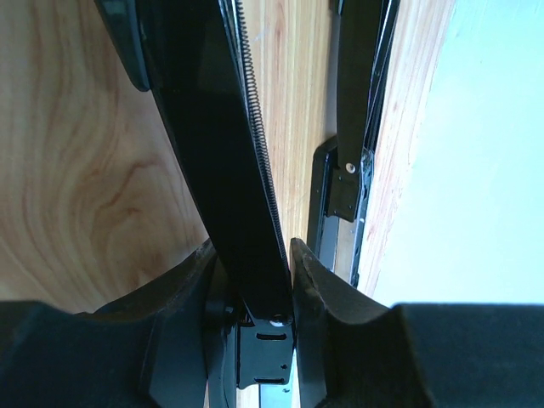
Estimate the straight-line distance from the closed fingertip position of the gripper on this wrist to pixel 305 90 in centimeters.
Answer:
8.4

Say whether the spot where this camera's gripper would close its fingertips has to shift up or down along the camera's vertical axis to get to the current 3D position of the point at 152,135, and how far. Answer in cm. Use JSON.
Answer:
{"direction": "up", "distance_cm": 4.2}

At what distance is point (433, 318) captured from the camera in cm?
3.3

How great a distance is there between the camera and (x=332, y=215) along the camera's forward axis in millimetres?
226

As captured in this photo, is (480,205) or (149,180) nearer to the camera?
(149,180)

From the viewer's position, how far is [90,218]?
0.104 metres

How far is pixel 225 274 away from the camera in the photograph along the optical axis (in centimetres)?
11.4

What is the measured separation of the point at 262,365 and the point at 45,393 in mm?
96

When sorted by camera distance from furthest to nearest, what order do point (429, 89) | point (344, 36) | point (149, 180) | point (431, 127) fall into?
1. point (431, 127)
2. point (429, 89)
3. point (344, 36)
4. point (149, 180)

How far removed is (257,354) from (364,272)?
336 millimetres

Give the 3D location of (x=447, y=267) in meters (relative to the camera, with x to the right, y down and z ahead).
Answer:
(0.234, 0.086, 0.431)

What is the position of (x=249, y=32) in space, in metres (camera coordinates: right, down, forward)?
(-0.008, -0.064, 0.125)

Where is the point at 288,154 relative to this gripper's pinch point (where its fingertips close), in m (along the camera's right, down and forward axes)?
(0.017, -0.045, 0.032)

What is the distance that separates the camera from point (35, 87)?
0.079 metres

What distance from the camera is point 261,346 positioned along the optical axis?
0.118 metres

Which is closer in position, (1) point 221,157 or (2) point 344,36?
(1) point 221,157

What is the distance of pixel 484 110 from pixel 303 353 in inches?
13.28

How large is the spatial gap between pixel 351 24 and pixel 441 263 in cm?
37.8

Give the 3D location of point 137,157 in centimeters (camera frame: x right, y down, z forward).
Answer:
(-4.4, -1.5, 10.9)

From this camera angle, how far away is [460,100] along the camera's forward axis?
1.106 feet

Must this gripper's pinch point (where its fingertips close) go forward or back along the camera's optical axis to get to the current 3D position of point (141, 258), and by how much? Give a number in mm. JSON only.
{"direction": "back", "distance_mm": 23}

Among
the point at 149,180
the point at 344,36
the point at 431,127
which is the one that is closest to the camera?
the point at 149,180

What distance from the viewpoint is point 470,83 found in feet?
1.064

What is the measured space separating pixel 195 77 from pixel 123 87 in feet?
0.145

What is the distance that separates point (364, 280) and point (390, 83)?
0.279 metres

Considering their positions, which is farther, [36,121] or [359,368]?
[36,121]

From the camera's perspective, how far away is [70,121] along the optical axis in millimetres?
88
